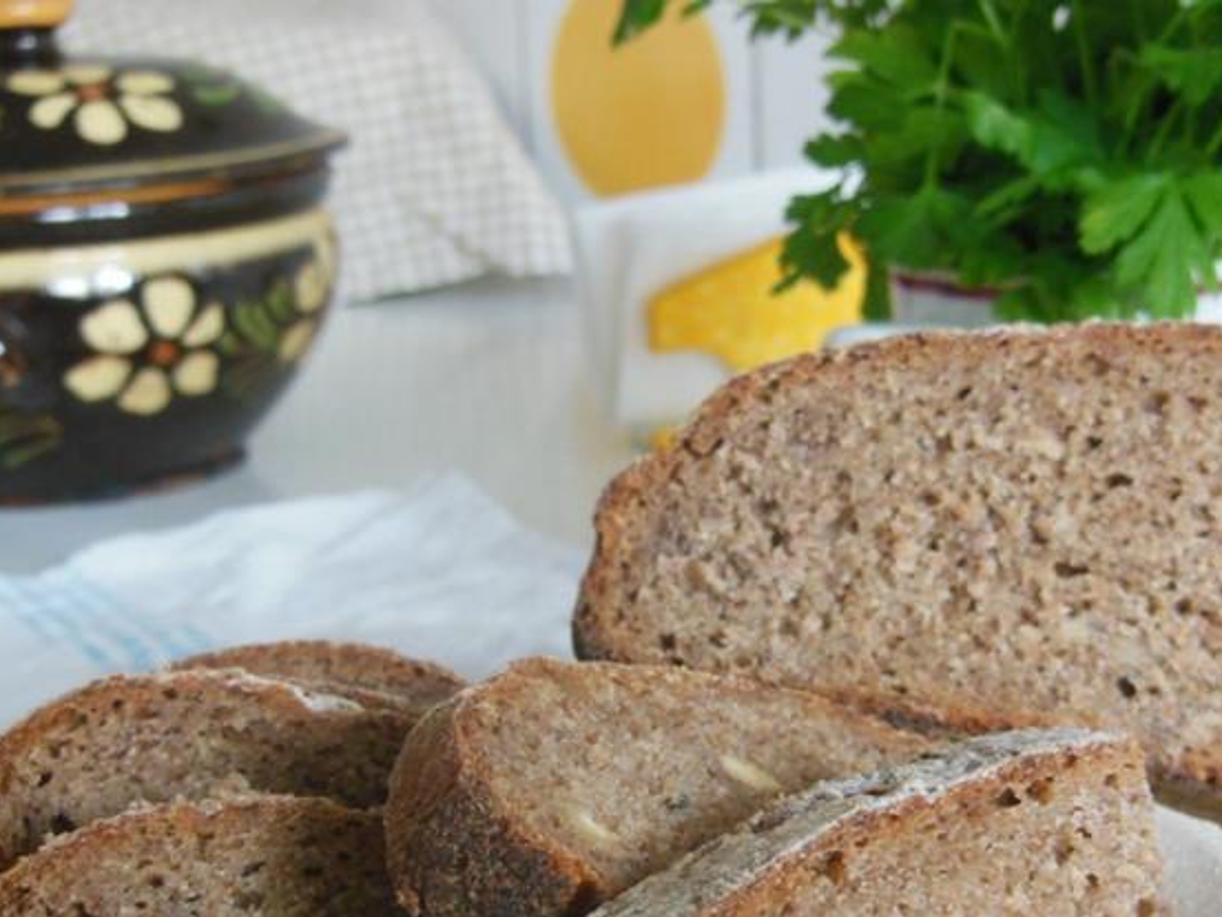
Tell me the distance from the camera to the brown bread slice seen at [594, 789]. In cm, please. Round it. Approximately 63 cm.
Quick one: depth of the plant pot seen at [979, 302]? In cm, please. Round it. Approximately 85 cm.
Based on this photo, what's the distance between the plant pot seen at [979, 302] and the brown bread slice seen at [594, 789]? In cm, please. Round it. Approximately 27 cm.
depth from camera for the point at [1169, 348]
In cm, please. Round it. Approximately 69 cm.
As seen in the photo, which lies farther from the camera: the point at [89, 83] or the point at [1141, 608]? The point at [89, 83].
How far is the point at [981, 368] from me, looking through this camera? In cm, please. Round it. Approximately 70 cm.
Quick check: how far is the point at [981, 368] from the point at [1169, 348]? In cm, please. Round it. Approximately 4 cm.
